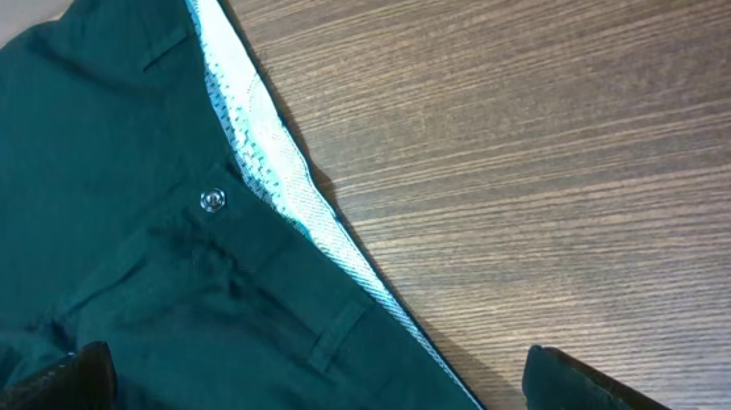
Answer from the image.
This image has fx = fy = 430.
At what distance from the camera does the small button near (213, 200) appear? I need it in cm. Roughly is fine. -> 28 cm.
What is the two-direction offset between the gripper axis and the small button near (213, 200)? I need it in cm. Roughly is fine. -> Left 8 cm, down 4 cm.
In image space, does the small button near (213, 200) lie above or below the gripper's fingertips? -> Above.
